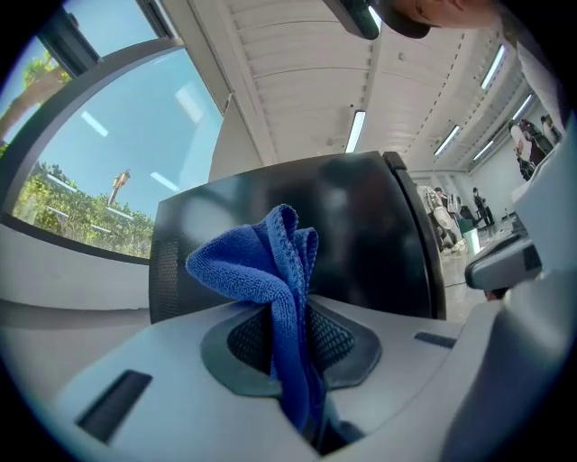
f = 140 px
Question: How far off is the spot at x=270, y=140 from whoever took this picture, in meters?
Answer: 2.324 meters

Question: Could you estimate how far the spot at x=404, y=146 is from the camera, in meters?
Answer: 2.760 meters

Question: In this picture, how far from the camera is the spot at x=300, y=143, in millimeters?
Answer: 2725 millimeters

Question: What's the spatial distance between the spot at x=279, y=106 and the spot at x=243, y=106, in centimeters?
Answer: 68.8 centimeters

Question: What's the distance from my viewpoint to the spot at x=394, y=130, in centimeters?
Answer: 231.4 centimeters

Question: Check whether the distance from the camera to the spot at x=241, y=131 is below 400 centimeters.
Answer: Yep

